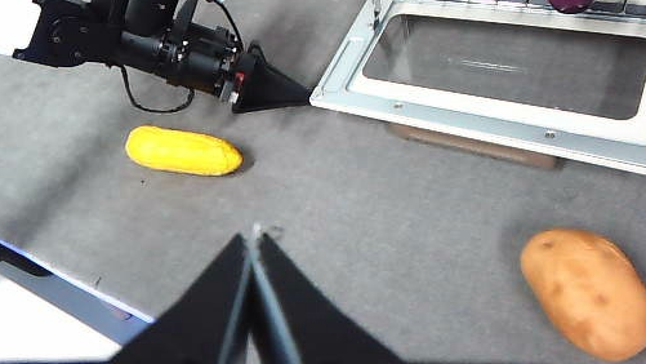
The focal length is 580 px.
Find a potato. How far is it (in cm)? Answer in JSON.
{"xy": [588, 288], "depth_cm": 36.3}
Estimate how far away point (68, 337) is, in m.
0.540
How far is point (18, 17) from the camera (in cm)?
43.9
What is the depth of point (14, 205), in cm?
66.4
